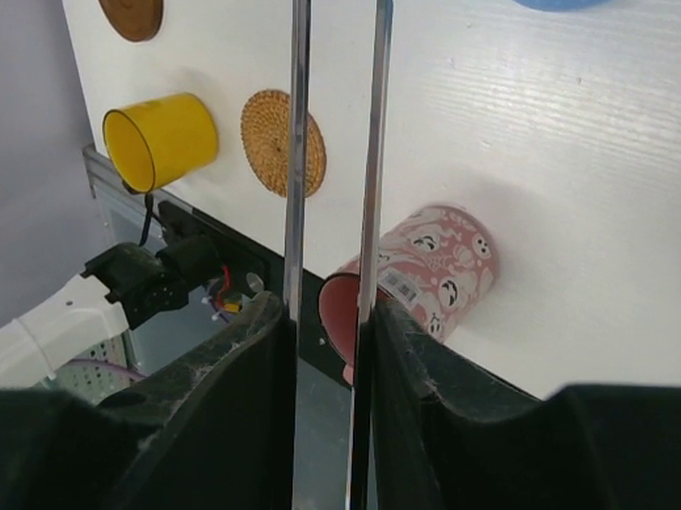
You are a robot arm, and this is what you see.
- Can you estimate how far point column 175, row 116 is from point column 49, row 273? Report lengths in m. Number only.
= 0.453
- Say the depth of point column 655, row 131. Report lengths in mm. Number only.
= 289
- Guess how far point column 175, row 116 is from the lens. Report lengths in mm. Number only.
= 510
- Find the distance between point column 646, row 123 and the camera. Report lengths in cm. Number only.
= 29.0
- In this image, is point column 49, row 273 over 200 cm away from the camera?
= Nope.
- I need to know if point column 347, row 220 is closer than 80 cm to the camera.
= Yep.
